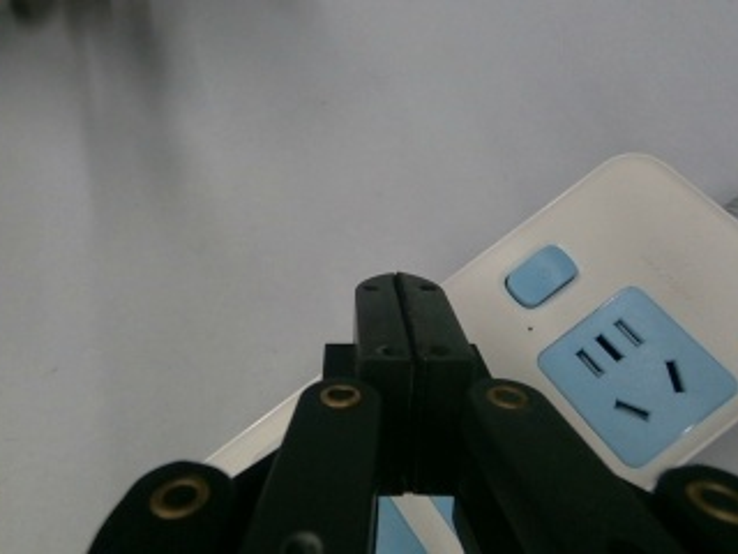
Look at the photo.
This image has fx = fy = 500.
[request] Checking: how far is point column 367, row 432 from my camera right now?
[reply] 0.061 m
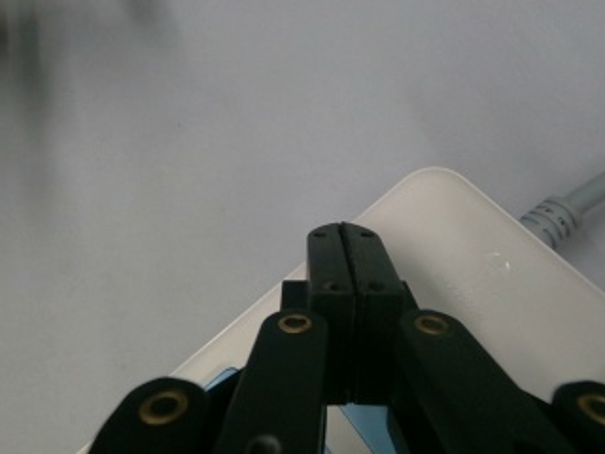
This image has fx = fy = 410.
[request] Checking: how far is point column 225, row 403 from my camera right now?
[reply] 0.062 m
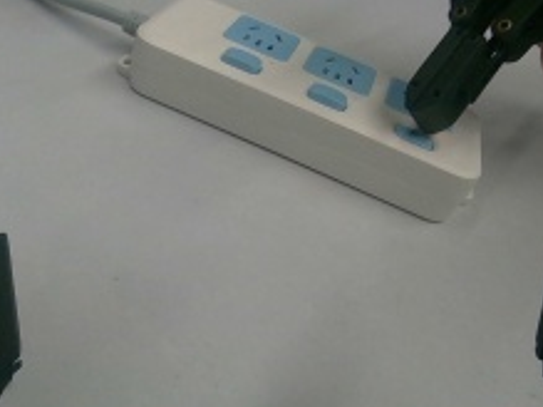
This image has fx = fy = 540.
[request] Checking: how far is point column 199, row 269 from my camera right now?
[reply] 0.191 m
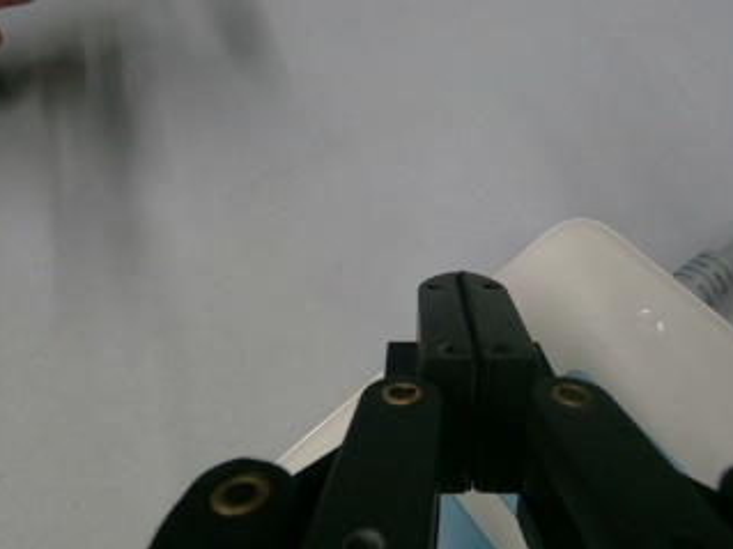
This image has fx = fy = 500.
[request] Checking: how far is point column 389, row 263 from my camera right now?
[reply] 0.175 m
